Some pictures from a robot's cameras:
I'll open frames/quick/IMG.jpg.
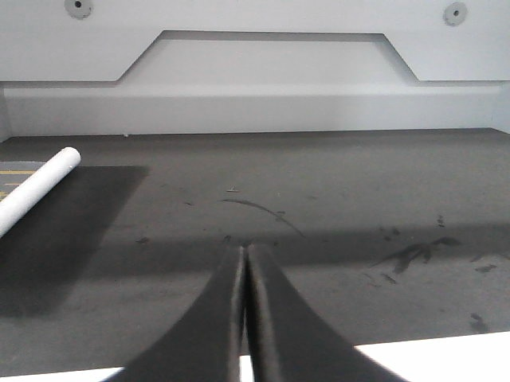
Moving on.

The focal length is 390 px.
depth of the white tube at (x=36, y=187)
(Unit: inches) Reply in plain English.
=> I'd estimate 22.4 inches.
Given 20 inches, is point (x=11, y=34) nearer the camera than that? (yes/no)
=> No.
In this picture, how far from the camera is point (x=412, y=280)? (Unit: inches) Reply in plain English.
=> The depth is 16.4 inches.
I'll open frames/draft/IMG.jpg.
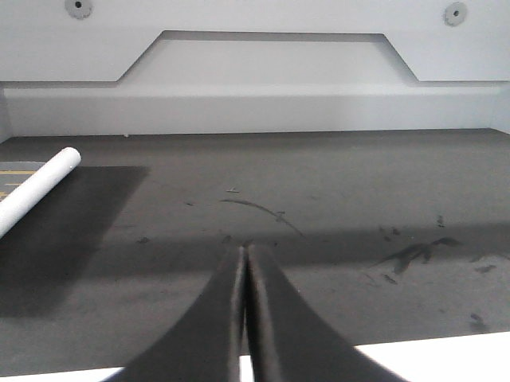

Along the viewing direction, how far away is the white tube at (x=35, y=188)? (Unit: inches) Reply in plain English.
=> Roughly 22.3 inches from the viewpoint.
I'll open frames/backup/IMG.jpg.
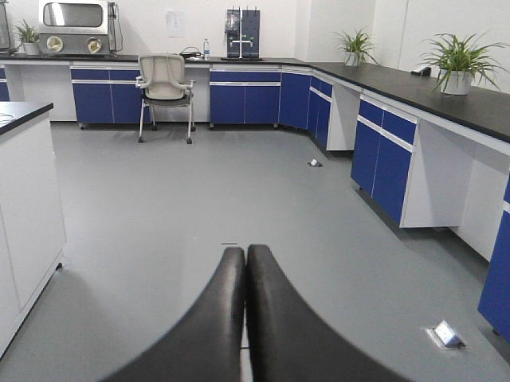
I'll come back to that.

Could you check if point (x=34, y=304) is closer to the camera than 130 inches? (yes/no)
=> Yes.
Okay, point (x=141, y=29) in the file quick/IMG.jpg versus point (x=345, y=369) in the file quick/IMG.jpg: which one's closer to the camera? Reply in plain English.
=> Point (x=345, y=369) in the file quick/IMG.jpg is nearer.
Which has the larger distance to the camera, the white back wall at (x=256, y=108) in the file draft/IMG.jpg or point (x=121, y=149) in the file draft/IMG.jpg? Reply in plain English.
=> I think the white back wall at (x=256, y=108) in the file draft/IMG.jpg.
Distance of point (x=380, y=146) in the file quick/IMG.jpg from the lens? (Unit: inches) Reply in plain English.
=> Looks like 35.7 inches.
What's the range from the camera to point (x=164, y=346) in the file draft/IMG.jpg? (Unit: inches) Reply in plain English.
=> Point (x=164, y=346) in the file draft/IMG.jpg sits about 2.7 inches away.
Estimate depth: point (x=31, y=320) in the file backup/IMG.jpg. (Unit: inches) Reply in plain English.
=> Its depth is about 59.6 inches.
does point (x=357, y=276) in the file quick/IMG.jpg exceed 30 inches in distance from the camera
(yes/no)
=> No.
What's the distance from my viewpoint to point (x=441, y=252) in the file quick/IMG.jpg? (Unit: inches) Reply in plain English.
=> I'd estimate 18.5 inches.
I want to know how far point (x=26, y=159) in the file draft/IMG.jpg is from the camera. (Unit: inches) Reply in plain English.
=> Point (x=26, y=159) in the file draft/IMG.jpg sits about 31.3 inches away.
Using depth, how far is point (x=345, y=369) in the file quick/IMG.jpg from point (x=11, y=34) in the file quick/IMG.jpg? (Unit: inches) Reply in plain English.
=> 38.9 inches
